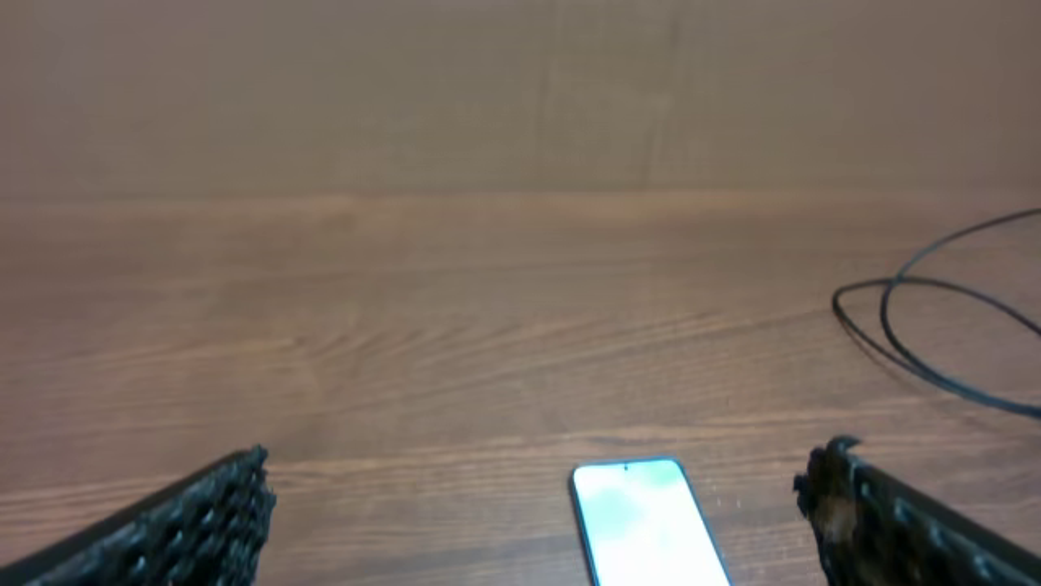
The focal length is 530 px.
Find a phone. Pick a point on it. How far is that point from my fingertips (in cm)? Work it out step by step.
Where the fingertips would meet: at (516, 480), depth ≈ 9.5 cm
Phone: at (648, 539), depth ≈ 30.7 cm
Forward = object depth - fingertip depth = 30.7 - 9.5 = 21.2 cm
Right of the fingertips ≈ 7.5 cm
Down from the fingertips ≈ 11.0 cm
Total distance = √(forward² + right² + down²) = √(21.2² + 7.5² + 11.0²) = 25.0 cm
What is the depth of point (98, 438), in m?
0.34
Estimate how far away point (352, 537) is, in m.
0.30
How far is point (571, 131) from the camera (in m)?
0.64
